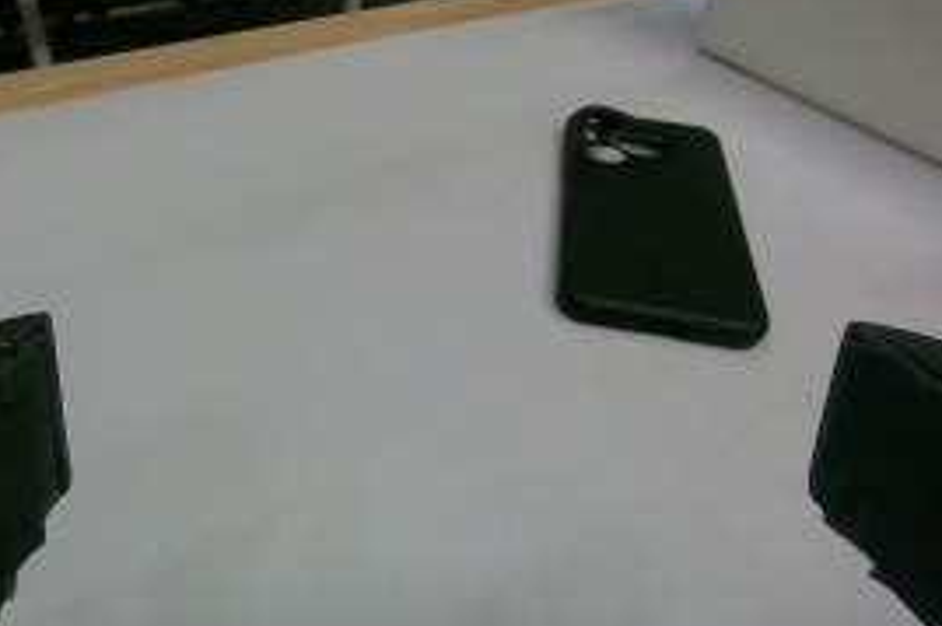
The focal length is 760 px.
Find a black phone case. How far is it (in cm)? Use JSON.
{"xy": [660, 274], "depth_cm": 29.6}
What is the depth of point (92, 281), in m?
0.293
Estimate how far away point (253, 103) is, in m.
0.412
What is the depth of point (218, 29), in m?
2.069
